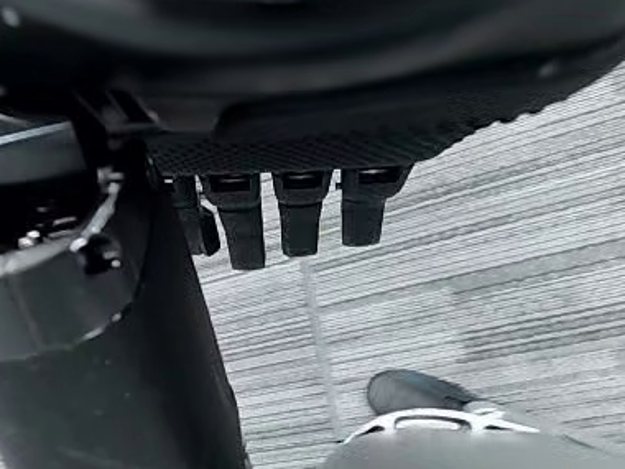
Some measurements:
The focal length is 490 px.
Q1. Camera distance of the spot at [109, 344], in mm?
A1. 59 mm.

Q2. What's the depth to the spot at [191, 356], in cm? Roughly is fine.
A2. 7 cm.

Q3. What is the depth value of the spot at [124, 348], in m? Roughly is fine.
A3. 0.06 m.

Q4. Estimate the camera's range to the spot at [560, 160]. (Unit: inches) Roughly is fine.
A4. 24 in.

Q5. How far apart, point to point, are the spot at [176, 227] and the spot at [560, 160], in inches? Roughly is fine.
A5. 25 in.

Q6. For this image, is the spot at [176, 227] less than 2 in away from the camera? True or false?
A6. False.

